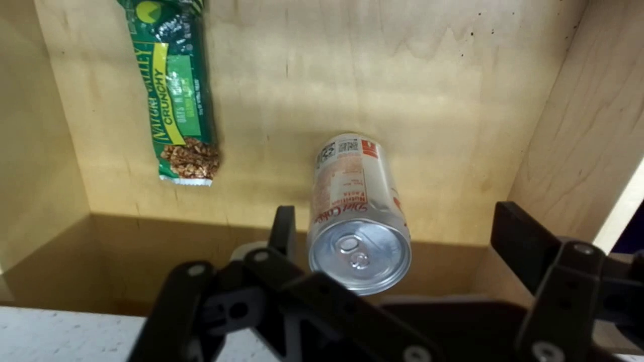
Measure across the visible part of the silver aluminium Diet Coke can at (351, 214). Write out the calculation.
Physical size: about 5.0 cm
Opposite edges: (310, 214), (403, 214)
Apparent size = 403 - 310 = 93 px
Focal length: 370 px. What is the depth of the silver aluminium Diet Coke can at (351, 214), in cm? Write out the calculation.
Depth = focal length * physical size / apparent size = 370 * 5.0 / 93 = 19.9 cm
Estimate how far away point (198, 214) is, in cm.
30.0
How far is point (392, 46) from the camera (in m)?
0.237
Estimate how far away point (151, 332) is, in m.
0.086
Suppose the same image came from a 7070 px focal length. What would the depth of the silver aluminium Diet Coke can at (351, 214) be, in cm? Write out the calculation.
Depth = focal length * physical size / apparent size = 7070 * 5.0 / 93 = 380.1 cm
